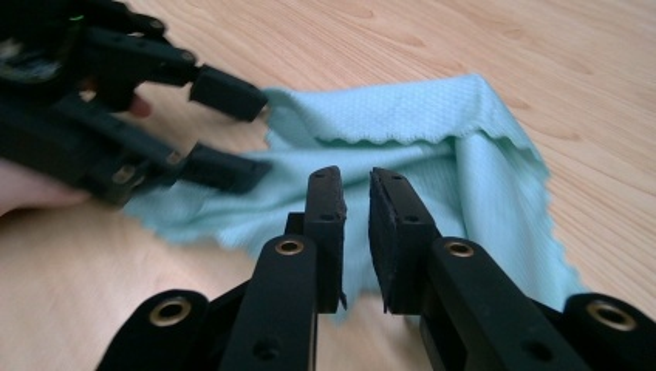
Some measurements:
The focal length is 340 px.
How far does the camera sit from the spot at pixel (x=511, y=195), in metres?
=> 0.16 metres.
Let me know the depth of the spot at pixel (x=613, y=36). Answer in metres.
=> 0.24 metres.
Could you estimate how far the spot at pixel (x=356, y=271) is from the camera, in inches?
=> 6 inches.
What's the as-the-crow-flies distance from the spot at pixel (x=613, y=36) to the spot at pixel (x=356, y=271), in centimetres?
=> 26 centimetres.
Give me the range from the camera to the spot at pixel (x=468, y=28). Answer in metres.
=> 0.25 metres.
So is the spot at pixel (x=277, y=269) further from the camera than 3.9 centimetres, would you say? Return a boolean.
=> True
